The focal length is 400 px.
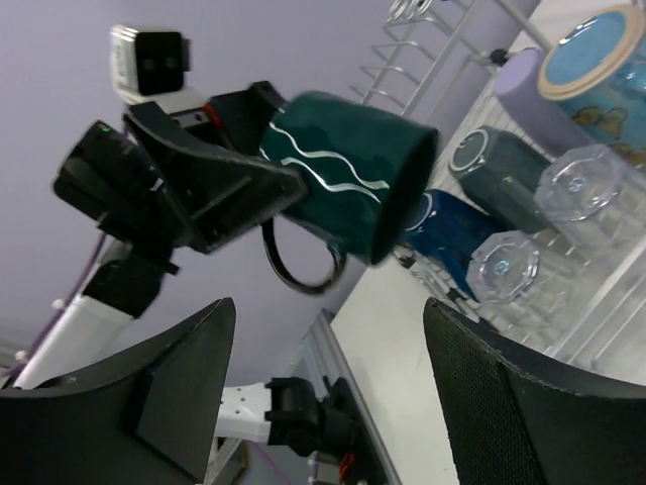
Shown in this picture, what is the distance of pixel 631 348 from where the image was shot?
1.123ft

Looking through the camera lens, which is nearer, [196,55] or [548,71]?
[548,71]

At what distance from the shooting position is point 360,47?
26.27 inches

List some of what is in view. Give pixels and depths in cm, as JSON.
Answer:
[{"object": "lavender cup", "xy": [525, 91], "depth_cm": 38.3}, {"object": "blue cup", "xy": [454, 236], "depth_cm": 40.8}, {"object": "dark cup", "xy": [505, 172], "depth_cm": 37.3}, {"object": "light blue mug", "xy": [596, 61], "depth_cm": 29.9}]

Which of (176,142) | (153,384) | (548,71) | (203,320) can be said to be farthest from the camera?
(548,71)

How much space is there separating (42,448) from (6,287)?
80.3 cm

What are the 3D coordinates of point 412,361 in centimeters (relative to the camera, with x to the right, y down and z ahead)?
(11.6, 16.1, 56.7)

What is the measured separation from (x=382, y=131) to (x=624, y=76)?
0.217 metres

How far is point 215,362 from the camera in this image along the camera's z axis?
4.96 inches

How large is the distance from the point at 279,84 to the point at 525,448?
0.673 meters

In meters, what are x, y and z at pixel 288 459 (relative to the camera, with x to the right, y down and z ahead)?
(-0.079, 0.389, 0.730)

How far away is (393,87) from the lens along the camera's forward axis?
2.310 ft

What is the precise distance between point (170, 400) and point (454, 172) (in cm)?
36.9

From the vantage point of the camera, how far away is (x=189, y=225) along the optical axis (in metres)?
0.245

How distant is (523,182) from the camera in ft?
1.219

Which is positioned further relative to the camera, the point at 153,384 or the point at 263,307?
the point at 263,307

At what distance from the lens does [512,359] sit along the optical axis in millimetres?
88

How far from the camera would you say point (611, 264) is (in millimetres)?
314
